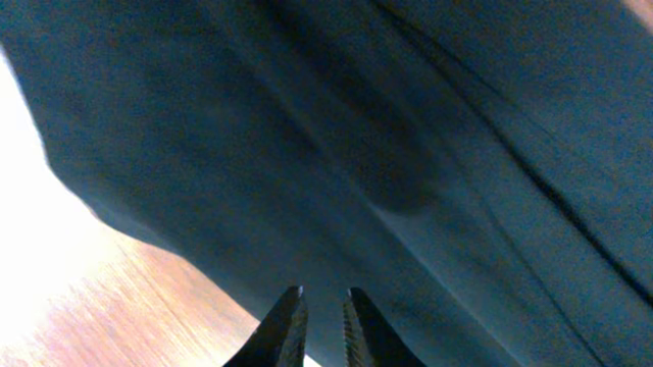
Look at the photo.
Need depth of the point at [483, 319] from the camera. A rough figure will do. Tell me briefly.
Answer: The estimated depth of the point at [483, 319] from the camera is 0.14 m.
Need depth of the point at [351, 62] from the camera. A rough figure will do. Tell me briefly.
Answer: The estimated depth of the point at [351, 62] from the camera is 0.14 m.
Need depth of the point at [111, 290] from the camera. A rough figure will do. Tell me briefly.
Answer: The estimated depth of the point at [111, 290] from the camera is 0.18 m.
